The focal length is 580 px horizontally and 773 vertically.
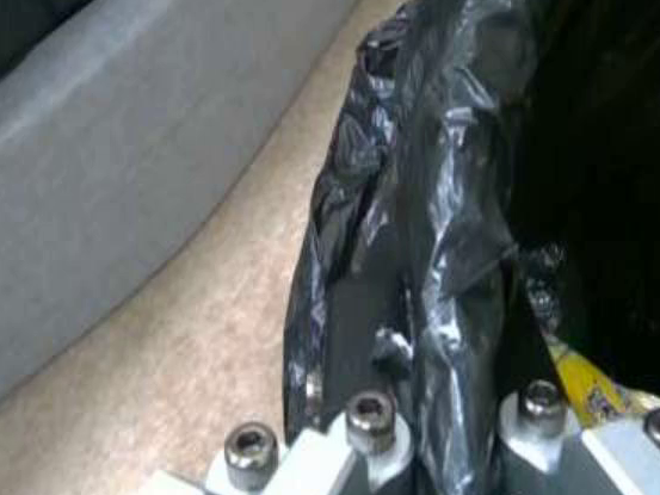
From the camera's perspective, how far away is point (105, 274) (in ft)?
1.613

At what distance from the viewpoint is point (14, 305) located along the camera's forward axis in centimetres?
44.9

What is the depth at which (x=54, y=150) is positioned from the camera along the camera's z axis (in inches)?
16.04

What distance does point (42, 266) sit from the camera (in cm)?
44.6

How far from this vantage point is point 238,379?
46.5cm

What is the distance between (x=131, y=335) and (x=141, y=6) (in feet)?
0.690

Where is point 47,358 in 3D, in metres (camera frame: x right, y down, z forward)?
(-0.244, 0.072, 0.496)

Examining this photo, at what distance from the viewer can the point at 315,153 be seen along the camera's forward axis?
0.570 m

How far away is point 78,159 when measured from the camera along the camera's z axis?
0.423m

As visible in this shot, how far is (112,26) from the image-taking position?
0.404 meters

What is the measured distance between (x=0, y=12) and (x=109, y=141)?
0.101 meters

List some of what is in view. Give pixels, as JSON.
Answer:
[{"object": "crinkled black bag liner", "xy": [436, 234]}]

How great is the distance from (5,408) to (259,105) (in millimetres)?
300

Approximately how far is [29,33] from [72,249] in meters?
0.134

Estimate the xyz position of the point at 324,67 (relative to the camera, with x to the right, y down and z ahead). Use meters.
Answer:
(-0.006, -0.145, 0.630)

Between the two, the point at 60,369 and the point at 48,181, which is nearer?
the point at 48,181
